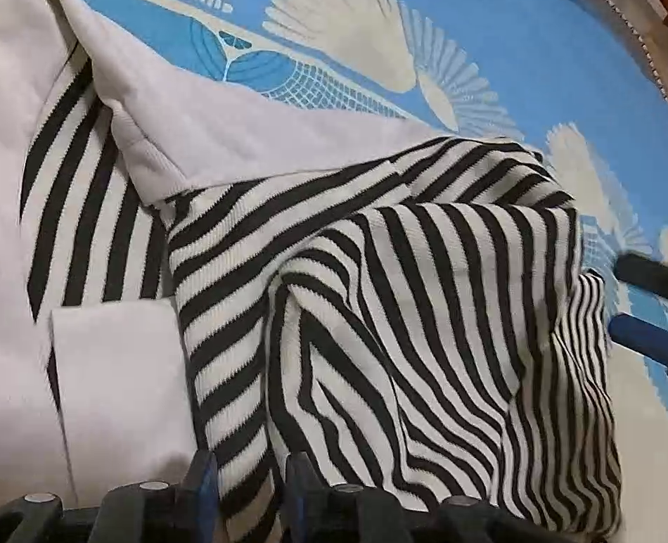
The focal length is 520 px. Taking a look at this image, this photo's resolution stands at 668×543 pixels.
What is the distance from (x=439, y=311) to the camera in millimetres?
265

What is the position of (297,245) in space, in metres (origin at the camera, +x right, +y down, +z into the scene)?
(-0.016, -0.012, 0.237)

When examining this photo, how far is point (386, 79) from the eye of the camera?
1.190 ft

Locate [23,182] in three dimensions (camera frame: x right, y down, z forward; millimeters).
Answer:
(-126, -41, 189)

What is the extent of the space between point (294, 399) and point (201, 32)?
212 millimetres

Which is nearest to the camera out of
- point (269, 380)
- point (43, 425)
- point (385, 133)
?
point (43, 425)

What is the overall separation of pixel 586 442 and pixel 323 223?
24.7 cm

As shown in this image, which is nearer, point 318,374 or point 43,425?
point 43,425

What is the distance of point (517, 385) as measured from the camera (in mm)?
301

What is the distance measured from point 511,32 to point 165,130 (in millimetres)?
493

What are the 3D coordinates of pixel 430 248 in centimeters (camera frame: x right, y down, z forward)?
(4.8, -1.2, 25.7)

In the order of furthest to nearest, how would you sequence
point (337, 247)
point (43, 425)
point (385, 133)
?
point (385, 133), point (337, 247), point (43, 425)

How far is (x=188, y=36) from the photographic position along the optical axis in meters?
0.268

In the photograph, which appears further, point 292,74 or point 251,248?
point 292,74

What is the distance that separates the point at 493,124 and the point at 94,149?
13.24 inches

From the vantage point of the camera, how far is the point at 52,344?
17.6 cm

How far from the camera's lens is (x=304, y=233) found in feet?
0.791

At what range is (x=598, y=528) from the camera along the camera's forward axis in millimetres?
317

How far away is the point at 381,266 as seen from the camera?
0.814ft

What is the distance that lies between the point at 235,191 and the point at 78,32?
0.109 meters

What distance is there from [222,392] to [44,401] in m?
0.068

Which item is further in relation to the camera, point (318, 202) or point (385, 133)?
point (385, 133)

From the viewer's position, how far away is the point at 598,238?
1.563ft
